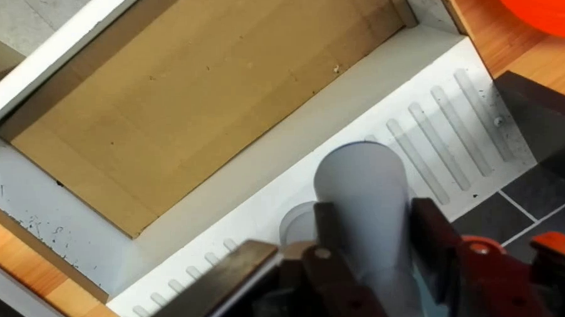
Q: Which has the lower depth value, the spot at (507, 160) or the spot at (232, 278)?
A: spot at (232, 278)
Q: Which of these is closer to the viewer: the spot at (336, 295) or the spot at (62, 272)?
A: spot at (336, 295)
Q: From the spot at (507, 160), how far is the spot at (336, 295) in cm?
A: 27.7
